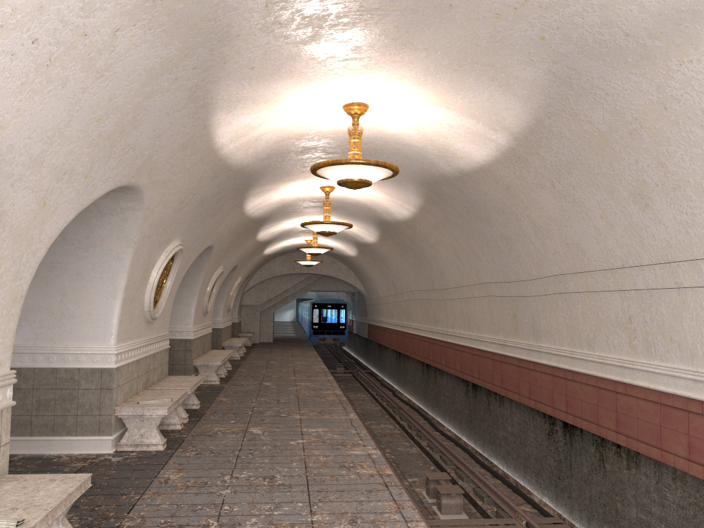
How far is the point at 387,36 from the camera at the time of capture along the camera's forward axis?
202 inches

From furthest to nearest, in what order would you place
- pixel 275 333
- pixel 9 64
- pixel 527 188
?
pixel 275 333 → pixel 527 188 → pixel 9 64

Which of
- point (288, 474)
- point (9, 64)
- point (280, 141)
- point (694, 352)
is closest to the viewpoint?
point (9, 64)

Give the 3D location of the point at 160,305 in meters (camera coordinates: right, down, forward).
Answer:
(-2.86, 0.62, 9.10)

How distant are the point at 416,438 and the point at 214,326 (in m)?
8.46

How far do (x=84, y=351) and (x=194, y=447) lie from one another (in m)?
1.72

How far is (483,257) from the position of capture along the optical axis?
33.2ft

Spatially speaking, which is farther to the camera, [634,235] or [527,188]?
[527,188]

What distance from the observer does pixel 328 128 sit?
7.77 meters

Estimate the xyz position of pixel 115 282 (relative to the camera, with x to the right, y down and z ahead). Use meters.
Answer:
(-2.75, 0.22, 7.09)

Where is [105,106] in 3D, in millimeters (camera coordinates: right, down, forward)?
(-1691, -1083, 4184)

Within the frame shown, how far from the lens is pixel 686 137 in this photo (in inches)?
179

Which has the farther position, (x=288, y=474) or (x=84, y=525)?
(x=288, y=474)

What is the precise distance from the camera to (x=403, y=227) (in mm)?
13203

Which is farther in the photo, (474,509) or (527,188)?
(474,509)

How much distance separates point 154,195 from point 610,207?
468cm

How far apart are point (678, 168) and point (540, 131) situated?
58.5 inches

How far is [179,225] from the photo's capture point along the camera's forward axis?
27.4 ft

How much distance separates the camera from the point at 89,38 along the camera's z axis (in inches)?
135

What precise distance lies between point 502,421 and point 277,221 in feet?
24.3

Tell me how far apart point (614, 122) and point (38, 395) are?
6.66m

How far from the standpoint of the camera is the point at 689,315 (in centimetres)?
539

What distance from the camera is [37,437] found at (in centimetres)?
696
